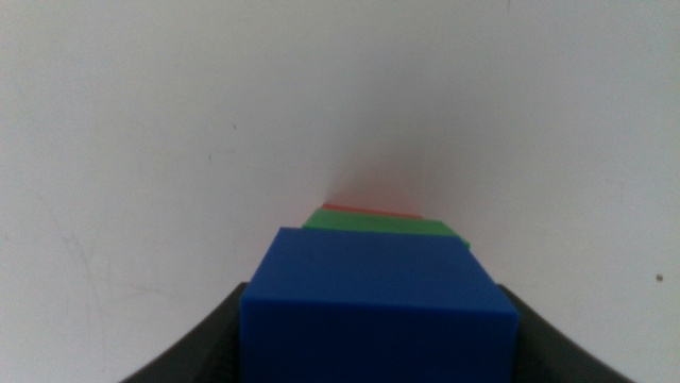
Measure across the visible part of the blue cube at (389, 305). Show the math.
Real span ≈ 5.5 cm
Edge pixels: (241, 305), (511, 305)
Span in pixels = 511 − 241 = 270 px
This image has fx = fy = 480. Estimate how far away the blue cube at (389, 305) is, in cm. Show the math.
Depth = focal length × real span ÷ span in pixels = 480 × 5.5 ÷ 270 = 9.8 cm
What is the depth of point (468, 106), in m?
0.232
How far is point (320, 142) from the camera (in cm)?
23.2
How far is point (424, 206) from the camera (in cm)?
23.7
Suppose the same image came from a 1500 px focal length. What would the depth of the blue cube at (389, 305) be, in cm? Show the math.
Depth = focal length × real span ÷ span in pixels = 1500 × 5.5 ÷ 270 = 30.6 cm
